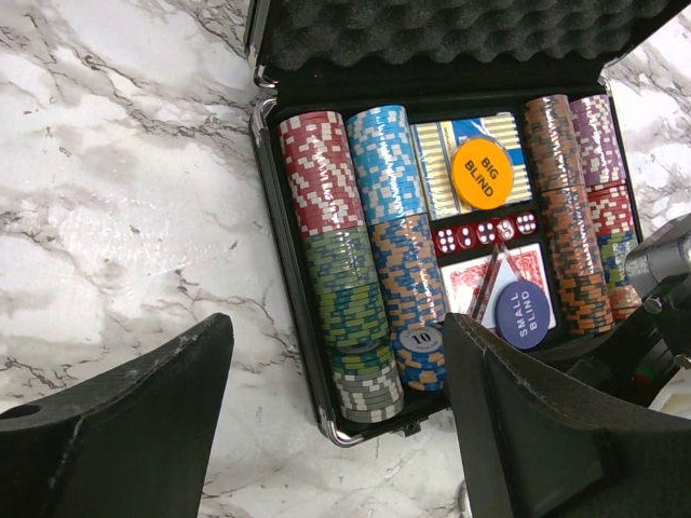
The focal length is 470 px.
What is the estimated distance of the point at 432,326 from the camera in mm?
280

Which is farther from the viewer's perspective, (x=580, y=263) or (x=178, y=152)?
(x=580, y=263)

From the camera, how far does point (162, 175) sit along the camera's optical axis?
275mm

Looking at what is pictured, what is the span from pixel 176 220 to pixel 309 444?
0.160 metres

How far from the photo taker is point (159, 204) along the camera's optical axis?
274 mm

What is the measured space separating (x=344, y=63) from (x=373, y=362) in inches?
6.83

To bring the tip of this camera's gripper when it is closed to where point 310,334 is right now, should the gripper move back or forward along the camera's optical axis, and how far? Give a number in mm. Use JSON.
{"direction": "forward", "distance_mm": 119}

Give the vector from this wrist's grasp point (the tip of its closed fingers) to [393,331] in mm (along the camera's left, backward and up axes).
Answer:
(-31, -138, -24)

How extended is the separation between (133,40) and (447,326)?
252 millimetres

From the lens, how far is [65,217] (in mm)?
256

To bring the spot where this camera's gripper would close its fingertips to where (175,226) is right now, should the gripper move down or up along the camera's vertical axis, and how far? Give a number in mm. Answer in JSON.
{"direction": "up", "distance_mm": 40}

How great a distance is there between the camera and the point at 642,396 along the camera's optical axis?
0.188m

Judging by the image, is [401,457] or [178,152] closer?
[178,152]

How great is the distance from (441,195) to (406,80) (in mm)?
77

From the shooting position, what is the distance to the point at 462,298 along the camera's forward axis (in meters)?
0.316

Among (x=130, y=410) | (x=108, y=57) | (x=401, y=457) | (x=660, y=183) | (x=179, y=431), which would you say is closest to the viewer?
(x=130, y=410)

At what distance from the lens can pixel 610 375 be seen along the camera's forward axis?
19.7cm

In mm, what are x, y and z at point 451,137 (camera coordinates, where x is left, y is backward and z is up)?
(-73, -320, 83)

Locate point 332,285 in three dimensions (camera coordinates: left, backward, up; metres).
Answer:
(0.007, -0.263, -0.015)

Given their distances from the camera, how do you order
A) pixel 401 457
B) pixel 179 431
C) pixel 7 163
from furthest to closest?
1. pixel 401 457
2. pixel 7 163
3. pixel 179 431

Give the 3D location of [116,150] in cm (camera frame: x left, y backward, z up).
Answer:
(12.9, -26.8, 6.1)

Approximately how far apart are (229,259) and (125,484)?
21.3 cm

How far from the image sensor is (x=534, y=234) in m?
0.346

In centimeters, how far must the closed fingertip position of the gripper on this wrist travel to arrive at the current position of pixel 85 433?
8.9

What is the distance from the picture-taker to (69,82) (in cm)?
26.1

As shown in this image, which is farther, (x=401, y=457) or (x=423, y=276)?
(x=401, y=457)

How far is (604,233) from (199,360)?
33.9 centimetres
